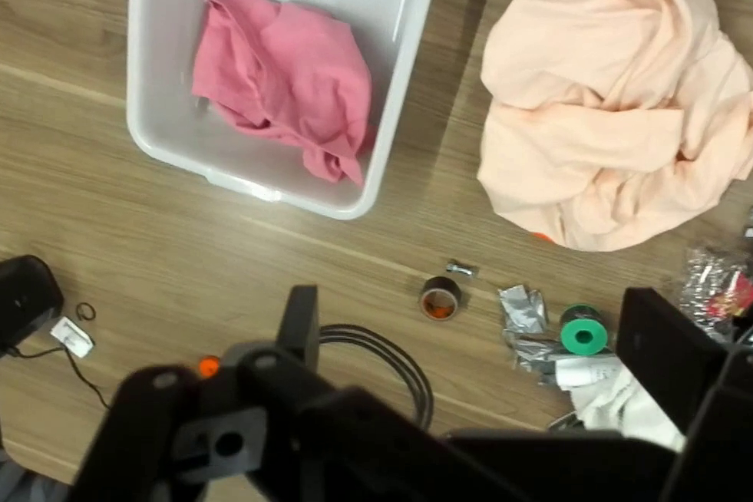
(1) Starting above the tape roll, does the gripper need to move left in the image to reach the green spool?
Solution: no
(2) Which direction, left or right, would the tape roll need to go to end up on the other side of the green spool as seen by the camera?
Solution: right
